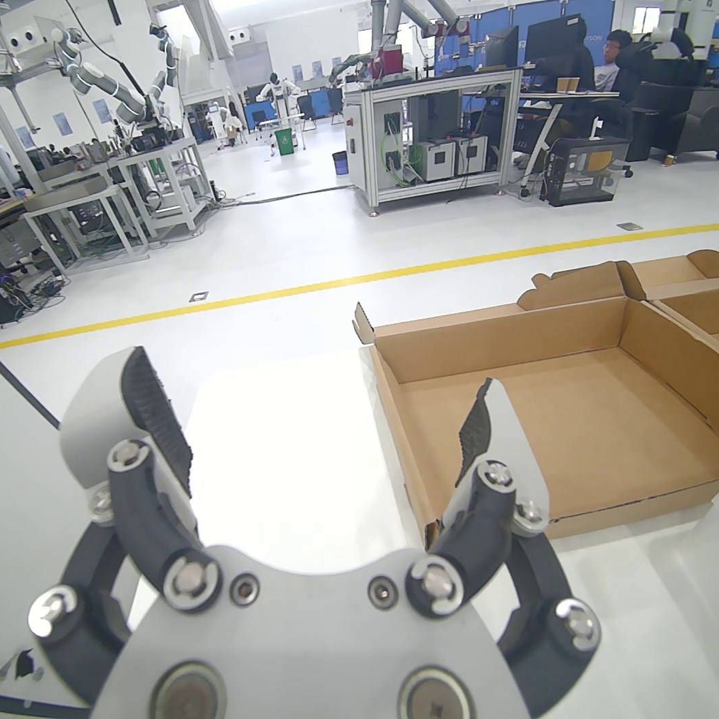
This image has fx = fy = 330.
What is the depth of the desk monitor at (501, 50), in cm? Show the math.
Actual size ≈ 26.4 cm
Opposite edges: (501, 30), (501, 65)
Size in the image = 65 - 30 = 35 px
Distance from the camera = focal length · actual size / size in the image = 330 · 26.4 / 35 = 248.9 cm
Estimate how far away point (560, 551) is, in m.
0.243
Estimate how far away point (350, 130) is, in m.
2.819
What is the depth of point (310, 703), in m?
0.046
